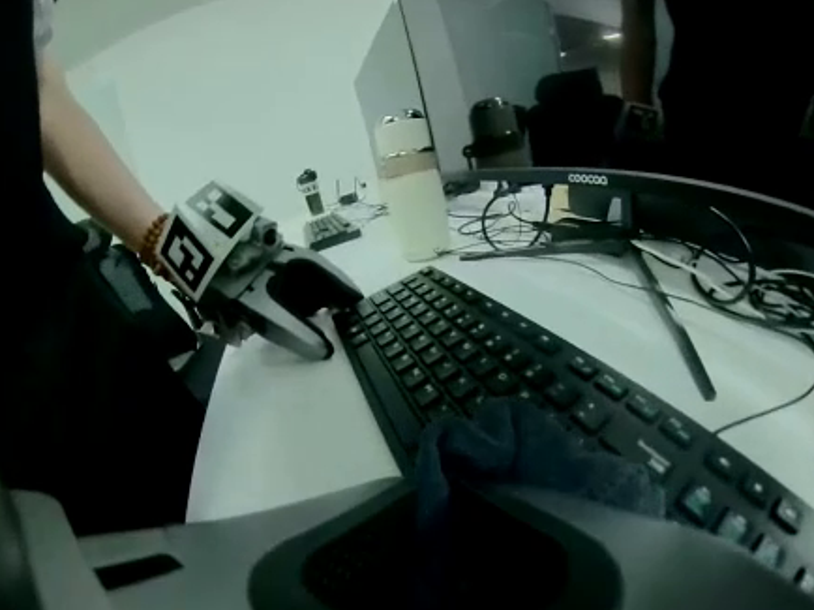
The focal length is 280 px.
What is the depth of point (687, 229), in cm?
28.9
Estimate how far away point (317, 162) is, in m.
1.392
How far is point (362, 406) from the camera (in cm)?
20.1
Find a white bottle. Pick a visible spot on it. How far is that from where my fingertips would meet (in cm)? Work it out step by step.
Where the fingertips would meet: pixel (423, 470), depth ≈ 10.7 cm
White bottle: pixel (413, 192), depth ≈ 36.4 cm
Forward = object depth − fingertip depth = 36.4 − 10.7 = 25.7 cm
Right of the fingertips ≈ -3.1 cm
Down from the fingertips ≈ -25.4 cm
Straight-line distance = √(forward² + right² + down²) = √(25.7² + (-3.1)² + (-25.4)²) = 36.3 cm
